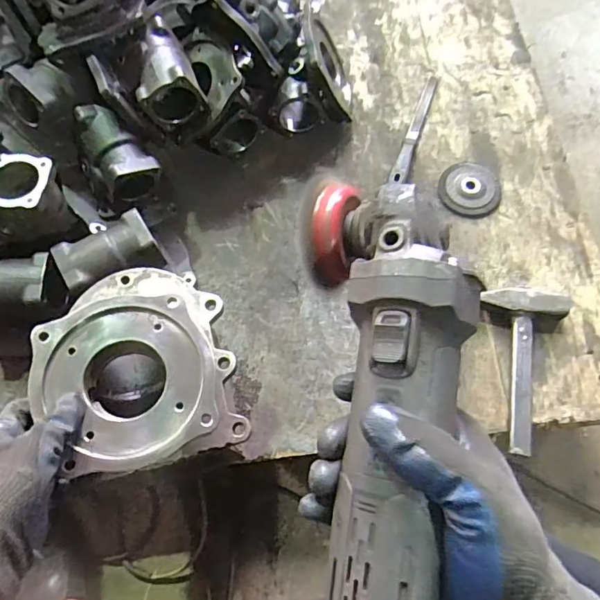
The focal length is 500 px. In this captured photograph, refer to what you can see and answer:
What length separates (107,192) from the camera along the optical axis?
0.70 meters

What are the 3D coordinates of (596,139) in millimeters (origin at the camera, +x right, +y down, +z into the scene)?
(617, -333, 1034)

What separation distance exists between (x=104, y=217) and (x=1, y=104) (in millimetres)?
212

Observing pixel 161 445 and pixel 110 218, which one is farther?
pixel 110 218

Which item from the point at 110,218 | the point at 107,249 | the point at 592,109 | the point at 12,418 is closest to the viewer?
the point at 12,418

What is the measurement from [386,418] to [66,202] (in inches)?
24.86

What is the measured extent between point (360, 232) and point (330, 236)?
19 mm

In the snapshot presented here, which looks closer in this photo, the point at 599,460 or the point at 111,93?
the point at 111,93

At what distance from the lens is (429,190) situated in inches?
31.90

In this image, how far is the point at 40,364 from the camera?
0.44 meters

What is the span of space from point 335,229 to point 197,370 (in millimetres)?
220

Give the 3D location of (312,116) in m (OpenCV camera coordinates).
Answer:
(0.021, -0.303, 0.820)

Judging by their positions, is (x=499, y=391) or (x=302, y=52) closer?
(x=499, y=391)

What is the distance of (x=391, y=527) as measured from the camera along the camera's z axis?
0.25 m

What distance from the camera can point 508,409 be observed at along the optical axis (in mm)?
650

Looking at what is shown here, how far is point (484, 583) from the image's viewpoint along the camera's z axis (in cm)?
23.4

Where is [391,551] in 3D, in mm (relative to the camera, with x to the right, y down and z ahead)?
(45, 124, 245)

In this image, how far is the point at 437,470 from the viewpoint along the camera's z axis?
0.753 feet

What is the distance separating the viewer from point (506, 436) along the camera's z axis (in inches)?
25.04

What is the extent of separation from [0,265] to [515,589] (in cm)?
66.1

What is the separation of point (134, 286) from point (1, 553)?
0.31 m

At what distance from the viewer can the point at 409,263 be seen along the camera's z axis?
10.45 inches

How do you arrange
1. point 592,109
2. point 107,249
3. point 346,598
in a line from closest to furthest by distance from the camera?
1. point 346,598
2. point 107,249
3. point 592,109
